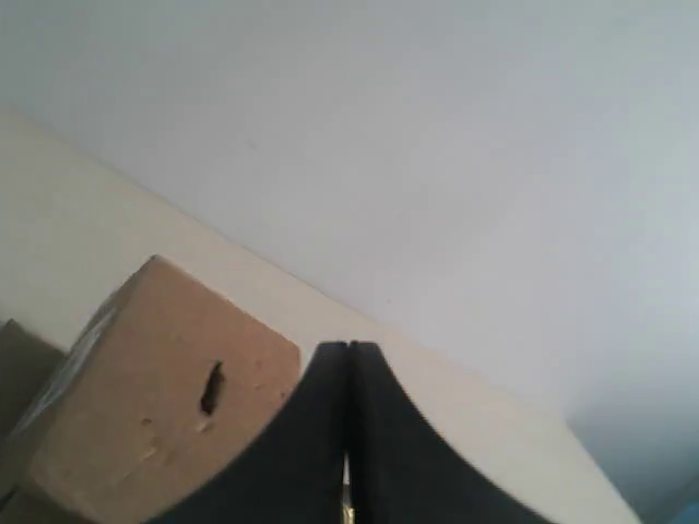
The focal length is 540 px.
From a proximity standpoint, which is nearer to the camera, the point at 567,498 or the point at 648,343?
the point at 567,498

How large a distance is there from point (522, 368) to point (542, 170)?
14.94 inches

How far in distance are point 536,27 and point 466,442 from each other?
537mm

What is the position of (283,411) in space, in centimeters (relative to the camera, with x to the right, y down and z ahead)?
(-1.0, 2.7, 8.6)

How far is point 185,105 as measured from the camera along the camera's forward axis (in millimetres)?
615

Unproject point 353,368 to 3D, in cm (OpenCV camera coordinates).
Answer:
(0.1, 2.4, 10.0)

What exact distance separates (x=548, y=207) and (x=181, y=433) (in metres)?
0.637

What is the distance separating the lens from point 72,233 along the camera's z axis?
19.70 inches

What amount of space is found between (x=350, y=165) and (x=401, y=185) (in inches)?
3.01

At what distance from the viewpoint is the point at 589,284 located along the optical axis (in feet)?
2.815

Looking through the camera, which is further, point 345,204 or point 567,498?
point 567,498

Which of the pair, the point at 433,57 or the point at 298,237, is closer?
the point at 433,57

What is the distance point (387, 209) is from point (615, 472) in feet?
2.822

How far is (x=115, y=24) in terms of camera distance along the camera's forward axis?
1.847 ft

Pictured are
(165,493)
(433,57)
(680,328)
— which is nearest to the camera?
(165,493)

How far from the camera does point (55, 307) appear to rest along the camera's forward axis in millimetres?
420

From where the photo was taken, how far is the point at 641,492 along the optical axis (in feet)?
4.039

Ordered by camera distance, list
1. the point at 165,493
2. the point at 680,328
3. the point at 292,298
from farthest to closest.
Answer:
the point at 680,328 > the point at 292,298 > the point at 165,493

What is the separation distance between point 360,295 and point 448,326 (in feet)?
0.536

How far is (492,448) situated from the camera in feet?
2.567

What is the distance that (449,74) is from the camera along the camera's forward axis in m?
0.643

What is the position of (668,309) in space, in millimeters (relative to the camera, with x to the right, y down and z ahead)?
(543, 121, 918)

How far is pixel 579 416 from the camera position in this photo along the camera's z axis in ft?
3.393
